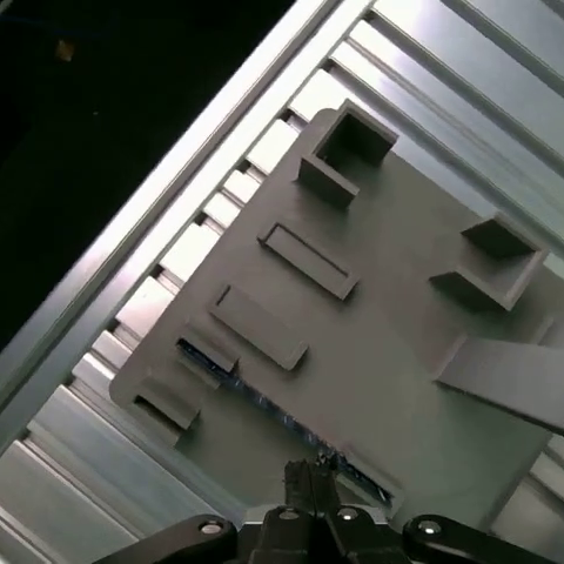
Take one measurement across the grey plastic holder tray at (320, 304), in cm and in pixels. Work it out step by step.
Physical size ~ 21.7 cm
Edges: (218, 241), (526, 472)
Size in the image = sqrt((526 - 218)**2 + (472 - 241)**2) = 385 px
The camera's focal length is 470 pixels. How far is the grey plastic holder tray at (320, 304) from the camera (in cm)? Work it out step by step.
Depth = focal length * physical size / size in the image = 470 * 21.7 / 385 = 26.5 cm
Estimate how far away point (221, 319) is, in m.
0.249
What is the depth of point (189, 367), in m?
0.236
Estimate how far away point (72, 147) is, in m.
1.056
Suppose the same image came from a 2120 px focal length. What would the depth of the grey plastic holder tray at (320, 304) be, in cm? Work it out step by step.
Depth = focal length * physical size / size in the image = 2120 * 21.7 / 385 = 119.5 cm
